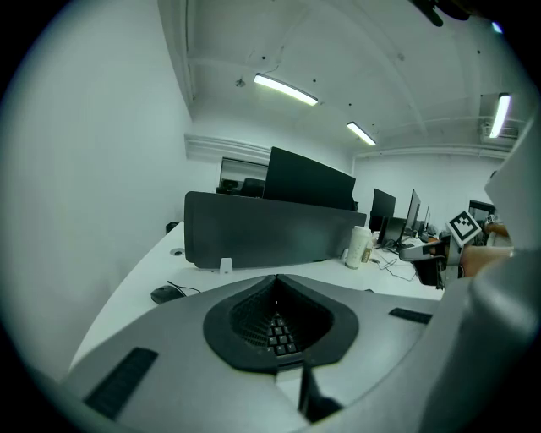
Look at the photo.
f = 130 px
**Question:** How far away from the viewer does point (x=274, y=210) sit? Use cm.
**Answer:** 40.2 centimetres

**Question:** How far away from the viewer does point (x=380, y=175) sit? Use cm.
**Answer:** 330.1 centimetres

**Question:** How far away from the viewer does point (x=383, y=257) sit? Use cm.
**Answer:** 63.4 centimetres

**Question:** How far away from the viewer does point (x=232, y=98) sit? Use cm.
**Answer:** 238.1 centimetres

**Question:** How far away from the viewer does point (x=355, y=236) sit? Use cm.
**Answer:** 49.3 centimetres

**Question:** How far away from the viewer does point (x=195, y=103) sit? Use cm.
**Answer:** 221.6 centimetres

